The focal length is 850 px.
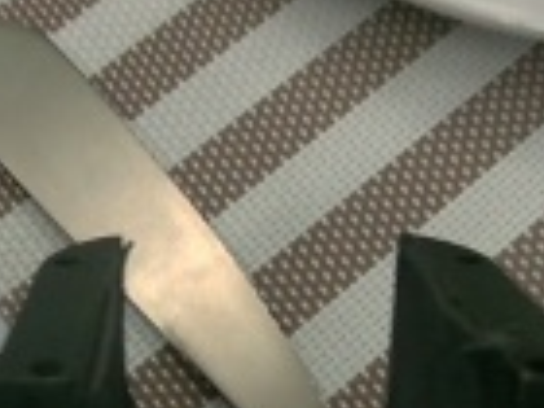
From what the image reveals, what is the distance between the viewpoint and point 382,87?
148 mm

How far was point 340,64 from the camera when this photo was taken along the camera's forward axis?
5.89 inches

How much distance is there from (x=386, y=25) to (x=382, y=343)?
0.057 meters

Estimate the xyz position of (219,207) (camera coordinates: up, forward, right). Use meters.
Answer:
(-0.001, 0.140, -0.009)

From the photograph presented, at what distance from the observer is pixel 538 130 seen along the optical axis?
5.77 inches

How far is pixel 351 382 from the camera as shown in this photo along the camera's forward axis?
0.431 feet

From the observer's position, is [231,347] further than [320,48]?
No

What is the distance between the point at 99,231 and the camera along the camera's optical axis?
135 millimetres

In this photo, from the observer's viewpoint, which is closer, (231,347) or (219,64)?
(231,347)

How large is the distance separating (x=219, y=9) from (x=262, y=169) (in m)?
0.032

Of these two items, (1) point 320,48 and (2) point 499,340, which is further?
(1) point 320,48

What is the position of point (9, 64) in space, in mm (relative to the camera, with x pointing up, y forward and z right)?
(24, 143, -45)

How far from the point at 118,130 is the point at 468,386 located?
3.16 inches

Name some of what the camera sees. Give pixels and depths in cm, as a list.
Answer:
- silver knife [36, 114]: 14.0 cm
- striped placemat [386, 149]: 14.5 cm

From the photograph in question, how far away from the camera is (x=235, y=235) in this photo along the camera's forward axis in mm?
139

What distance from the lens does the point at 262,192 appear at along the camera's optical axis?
14.1cm

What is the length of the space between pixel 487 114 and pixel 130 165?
2.40 inches

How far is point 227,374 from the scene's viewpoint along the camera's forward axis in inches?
5.01
